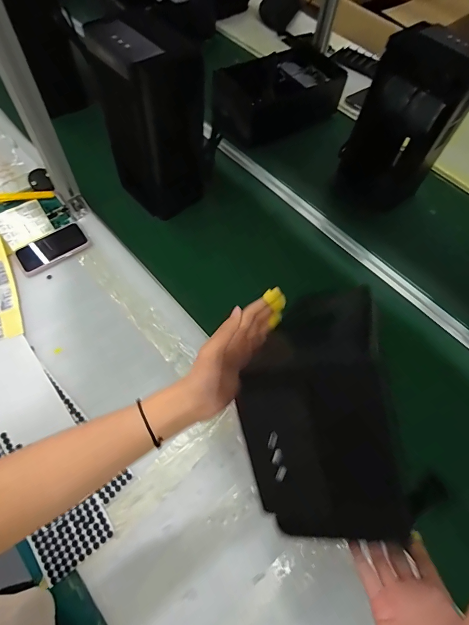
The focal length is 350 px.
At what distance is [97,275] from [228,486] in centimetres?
49.2

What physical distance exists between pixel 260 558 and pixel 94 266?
621mm

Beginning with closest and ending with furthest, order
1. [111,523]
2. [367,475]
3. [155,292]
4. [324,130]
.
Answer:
[367,475] → [111,523] → [155,292] → [324,130]

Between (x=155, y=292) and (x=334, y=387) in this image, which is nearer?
(x=334, y=387)

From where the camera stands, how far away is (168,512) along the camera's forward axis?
572mm

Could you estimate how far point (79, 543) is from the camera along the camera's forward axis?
21.72 inches

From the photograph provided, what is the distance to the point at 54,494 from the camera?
0.336m

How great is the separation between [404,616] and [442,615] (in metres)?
0.033

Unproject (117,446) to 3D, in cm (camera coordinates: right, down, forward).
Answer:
(-11.8, 13.5, 36.5)

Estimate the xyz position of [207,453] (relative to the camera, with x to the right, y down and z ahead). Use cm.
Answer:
(-4.6, 23.9, 61.2)

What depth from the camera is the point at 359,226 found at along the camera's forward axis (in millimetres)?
991

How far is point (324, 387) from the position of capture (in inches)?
13.81

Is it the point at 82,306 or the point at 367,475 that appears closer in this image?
the point at 367,475

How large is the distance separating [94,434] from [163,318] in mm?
357

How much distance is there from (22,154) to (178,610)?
1.024 meters

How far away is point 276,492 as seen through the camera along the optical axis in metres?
0.366

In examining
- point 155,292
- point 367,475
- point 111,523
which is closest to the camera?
point 367,475

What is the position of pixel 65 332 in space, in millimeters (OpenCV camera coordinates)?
(-328, 37, 689)

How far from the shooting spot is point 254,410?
1.167 feet

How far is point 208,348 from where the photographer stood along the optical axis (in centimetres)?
36.7

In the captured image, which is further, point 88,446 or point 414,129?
point 414,129

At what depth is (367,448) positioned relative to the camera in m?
0.342

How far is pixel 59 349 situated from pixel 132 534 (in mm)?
340
